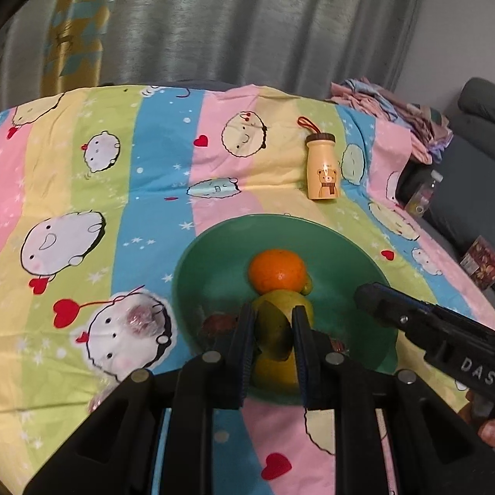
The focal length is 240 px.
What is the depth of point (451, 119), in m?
0.688
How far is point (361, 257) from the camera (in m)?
0.252
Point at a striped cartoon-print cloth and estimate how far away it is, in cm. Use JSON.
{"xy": [82, 163], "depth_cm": 29.7}
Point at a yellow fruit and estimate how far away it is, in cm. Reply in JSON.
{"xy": [275, 373], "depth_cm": 16.7}
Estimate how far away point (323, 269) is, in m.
0.290
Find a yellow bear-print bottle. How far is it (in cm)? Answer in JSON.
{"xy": [322, 170], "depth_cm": 44.1}
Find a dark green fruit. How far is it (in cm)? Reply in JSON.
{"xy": [272, 331], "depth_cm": 10.9}
